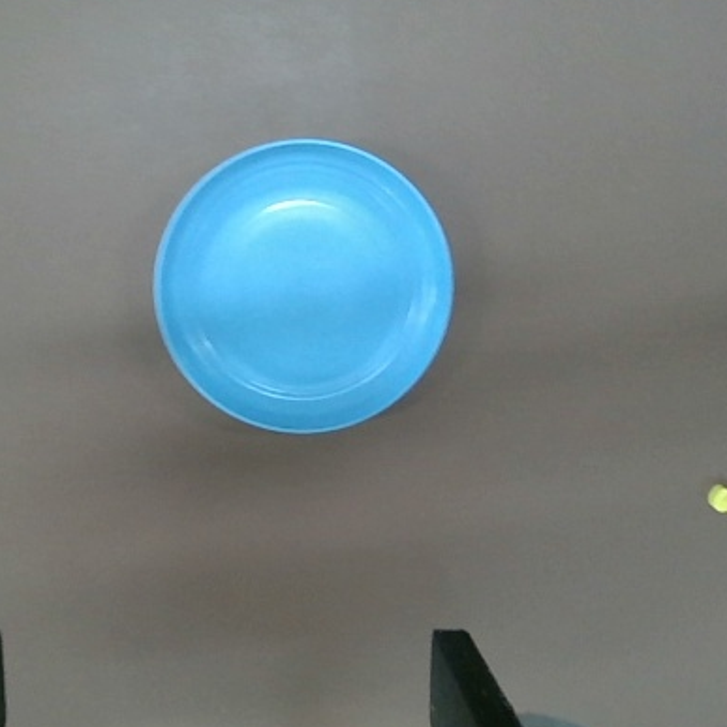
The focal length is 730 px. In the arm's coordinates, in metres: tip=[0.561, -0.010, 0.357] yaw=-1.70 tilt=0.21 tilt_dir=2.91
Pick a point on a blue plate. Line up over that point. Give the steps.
Blue plate: at (303, 267)
Where the gripper would land: (259, 310)
Error right in the picture ~ 0.030 m
Error up in the picture ~ 0.029 m
Picture right, in the arm's axes = (cos(yaw), sin(yaw)) = (cos(-1.70), sin(-1.70)) = (-0.129, -0.992)
Picture up, in the arm's axes = (-sin(yaw), cos(yaw)) = (0.992, -0.129)
Move = error right * picture right + error up * picture up = 0.030 * (-0.129, -0.992) + 0.029 * (0.992, -0.129) = (0.025, -0.034) m
New position = tip + move = (0.561, -0.010) + (0.025, -0.034) = (0.586, -0.044) m
Distance to move = sqrt(0.025**2 + (-0.034)**2) = 0.042 m
Already lined up (within 0.02 m)? 0.042 >= 0.02, so no
